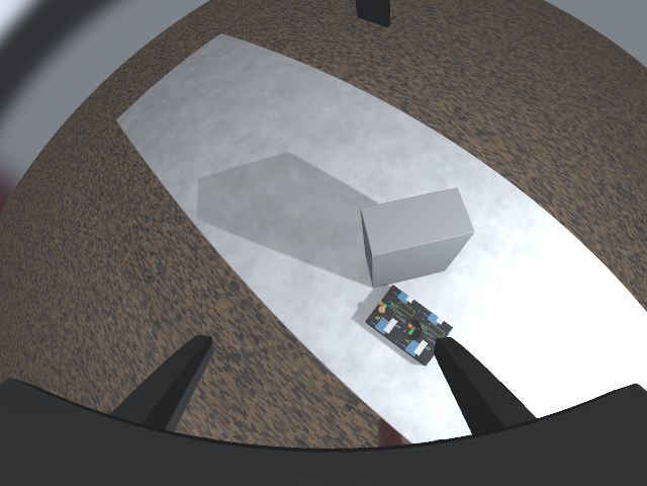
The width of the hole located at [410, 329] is 0.039 meters.
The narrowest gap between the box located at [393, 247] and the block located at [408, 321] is 0.006 meters.
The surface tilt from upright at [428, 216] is 90 deg.
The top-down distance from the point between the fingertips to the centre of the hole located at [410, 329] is 0.092 meters.
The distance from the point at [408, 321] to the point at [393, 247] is 0.207 meters.
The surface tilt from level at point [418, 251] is 90 deg.
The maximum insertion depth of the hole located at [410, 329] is 0.013 meters.
